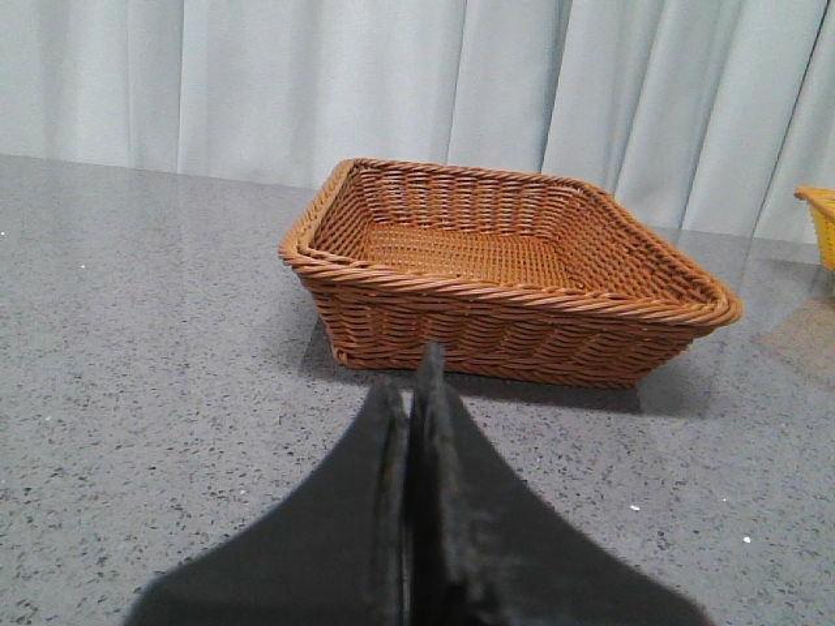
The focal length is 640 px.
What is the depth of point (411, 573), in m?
0.091
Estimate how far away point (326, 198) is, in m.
0.452
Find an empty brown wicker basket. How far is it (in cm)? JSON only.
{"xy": [509, 294], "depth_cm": 30.6}
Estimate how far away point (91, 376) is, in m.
0.318
